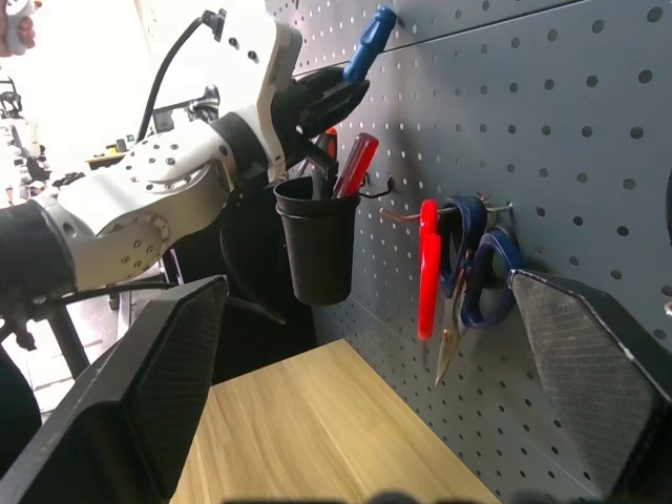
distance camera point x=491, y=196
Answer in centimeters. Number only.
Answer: 27.1
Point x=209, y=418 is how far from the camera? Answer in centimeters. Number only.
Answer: 51.6
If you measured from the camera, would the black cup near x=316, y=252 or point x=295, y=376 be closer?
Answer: black cup near x=316, y=252
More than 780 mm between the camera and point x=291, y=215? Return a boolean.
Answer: False
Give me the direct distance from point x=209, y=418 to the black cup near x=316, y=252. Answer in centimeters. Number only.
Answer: 28.5
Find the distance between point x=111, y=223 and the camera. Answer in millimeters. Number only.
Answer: 231
